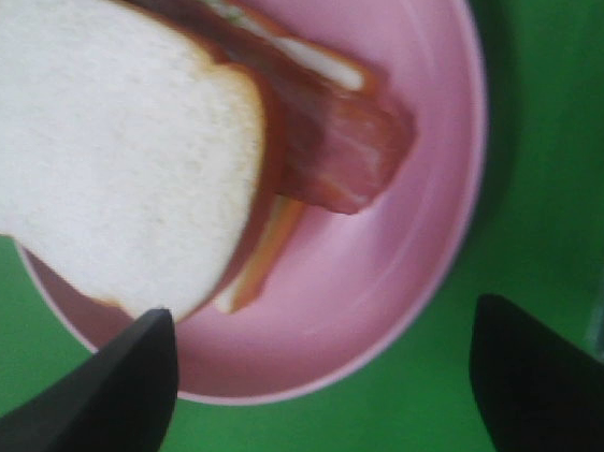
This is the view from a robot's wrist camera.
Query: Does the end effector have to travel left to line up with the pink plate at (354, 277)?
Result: no
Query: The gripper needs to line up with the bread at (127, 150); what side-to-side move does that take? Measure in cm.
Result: left 6.2 cm
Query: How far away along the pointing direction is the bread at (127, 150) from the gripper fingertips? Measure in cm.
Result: 7.8 cm
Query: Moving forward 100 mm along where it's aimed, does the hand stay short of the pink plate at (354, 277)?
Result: no
